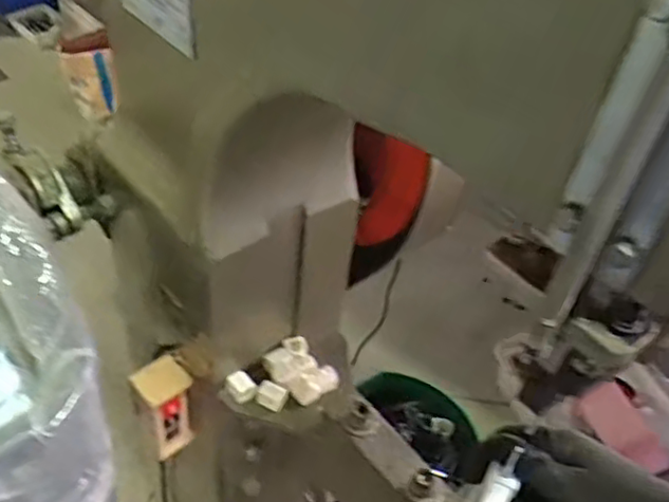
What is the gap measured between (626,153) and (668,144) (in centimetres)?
1.6

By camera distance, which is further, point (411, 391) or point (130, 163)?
point (411, 391)

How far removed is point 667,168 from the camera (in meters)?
0.249

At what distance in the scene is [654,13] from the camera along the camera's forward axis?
22.4 cm

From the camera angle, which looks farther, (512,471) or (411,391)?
(411,391)

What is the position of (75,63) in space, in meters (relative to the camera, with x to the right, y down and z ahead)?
(-0.806, -0.579, 2.154)

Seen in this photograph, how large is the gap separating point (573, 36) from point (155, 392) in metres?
0.504

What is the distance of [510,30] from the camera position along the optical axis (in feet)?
1.213

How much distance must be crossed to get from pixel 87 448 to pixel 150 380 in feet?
0.695

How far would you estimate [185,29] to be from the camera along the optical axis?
18.41 inches

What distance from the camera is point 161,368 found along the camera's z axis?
69.7 centimetres

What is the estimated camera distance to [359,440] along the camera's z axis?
1.981ft

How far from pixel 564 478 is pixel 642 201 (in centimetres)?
24.2

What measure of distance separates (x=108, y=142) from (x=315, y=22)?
27.3 cm

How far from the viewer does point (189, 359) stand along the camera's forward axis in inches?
27.52

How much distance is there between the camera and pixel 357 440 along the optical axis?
603 millimetres

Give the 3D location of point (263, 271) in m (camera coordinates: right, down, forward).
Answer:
(-0.069, 0.020, 0.666)

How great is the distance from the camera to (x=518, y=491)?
1.528 ft

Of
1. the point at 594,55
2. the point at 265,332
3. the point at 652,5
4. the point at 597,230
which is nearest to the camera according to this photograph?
the point at 652,5

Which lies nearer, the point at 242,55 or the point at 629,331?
the point at 629,331

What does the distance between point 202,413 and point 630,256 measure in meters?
0.564

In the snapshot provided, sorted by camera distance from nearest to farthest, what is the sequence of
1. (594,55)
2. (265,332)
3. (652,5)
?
(652,5)
(594,55)
(265,332)

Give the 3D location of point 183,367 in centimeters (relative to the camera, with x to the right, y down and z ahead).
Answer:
(-15.6, 12.0, 69.9)
